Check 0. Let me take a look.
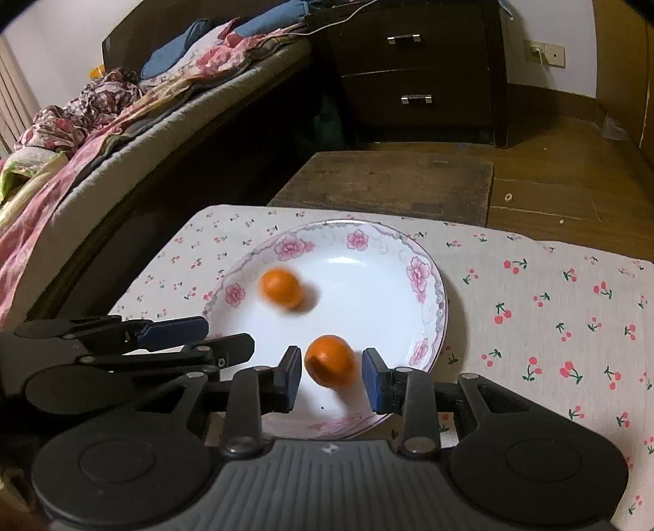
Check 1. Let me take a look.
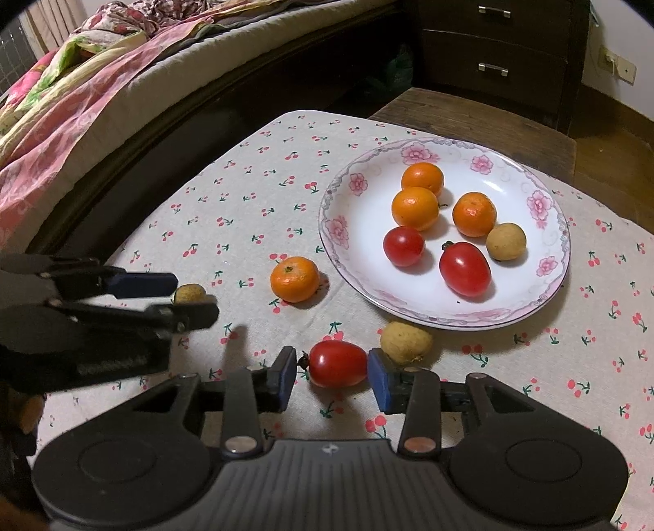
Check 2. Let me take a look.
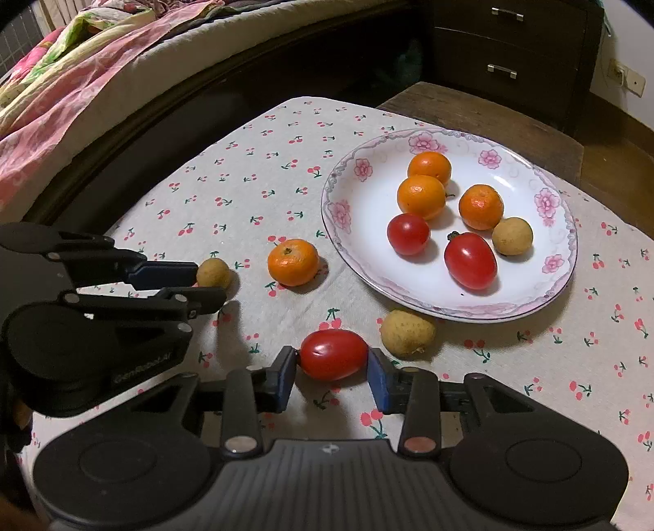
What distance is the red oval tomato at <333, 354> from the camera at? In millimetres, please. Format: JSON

{"estimate_mm": 138}

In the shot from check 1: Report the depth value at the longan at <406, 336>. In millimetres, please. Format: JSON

{"estimate_mm": 163}

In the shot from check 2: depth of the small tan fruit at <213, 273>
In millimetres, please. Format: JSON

{"estimate_mm": 199}

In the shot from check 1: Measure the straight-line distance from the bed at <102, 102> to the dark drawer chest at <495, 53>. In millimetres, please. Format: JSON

{"estimate_mm": 952}

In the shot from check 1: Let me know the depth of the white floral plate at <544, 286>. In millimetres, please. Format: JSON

{"estimate_mm": 155}

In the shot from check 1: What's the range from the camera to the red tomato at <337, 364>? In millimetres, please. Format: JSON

{"estimate_mm": 142}

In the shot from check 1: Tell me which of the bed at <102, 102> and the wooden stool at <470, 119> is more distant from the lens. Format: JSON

{"estimate": "wooden stool"}

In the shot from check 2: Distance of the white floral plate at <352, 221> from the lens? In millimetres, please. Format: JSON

{"estimate_mm": 211}

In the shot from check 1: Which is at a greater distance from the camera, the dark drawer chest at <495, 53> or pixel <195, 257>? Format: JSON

{"estimate": "dark drawer chest at <495, 53>"}

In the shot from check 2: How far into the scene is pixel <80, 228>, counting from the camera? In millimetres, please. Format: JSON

{"estimate_mm": 262}

